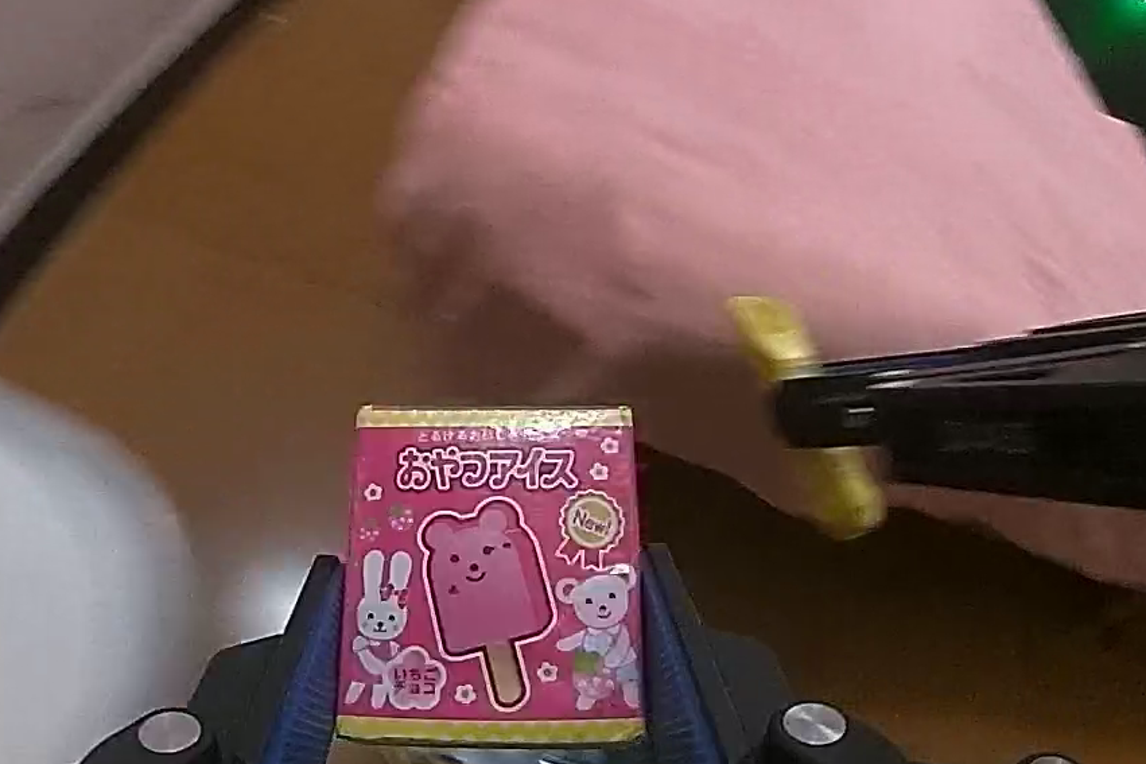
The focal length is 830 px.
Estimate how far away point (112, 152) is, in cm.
107.4
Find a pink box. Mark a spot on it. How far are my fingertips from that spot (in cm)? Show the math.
Where the fingertips would meet: at (481, 586), depth ≈ 13.1 cm
Pink box: at (496, 542), depth ≈ 11.6 cm
Forward = object depth - fingertip depth = 11.6 - 13.1 = -1.5 cm
Right of the fingertips ≈ 0.2 cm
Down from the fingertips ≈ -1.0 cm
Distance = √(forward² + right² + down²) = √((-1.5)² + 0.2² + (-1.0)²) = 1.8 cm
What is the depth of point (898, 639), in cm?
84.6
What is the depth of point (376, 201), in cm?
114.1
